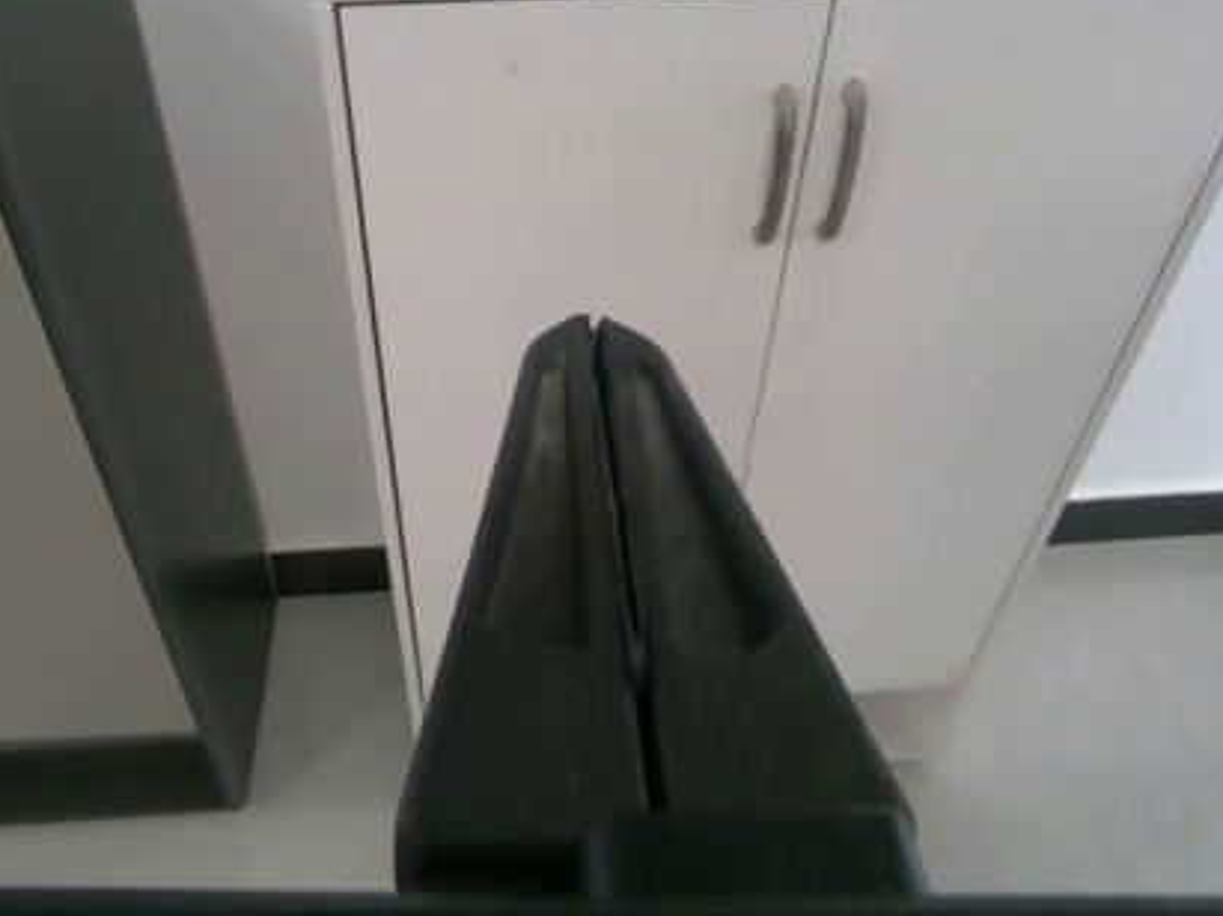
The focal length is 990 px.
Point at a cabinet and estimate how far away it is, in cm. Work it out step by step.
Location: (816, 292)
Opposite edges: (354, 281), (1179, 266)
Apparent size = sqrt((1179 - 354)^2 + (281 - 266)^2) = 825 px
True size ≈ 51.6 cm
Depth = focal length * true size / apparent size = 990 * 51.6 / 825 = 61.9 cm
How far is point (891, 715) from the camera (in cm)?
101.6
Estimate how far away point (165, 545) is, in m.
0.766
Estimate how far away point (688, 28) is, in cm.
50.1
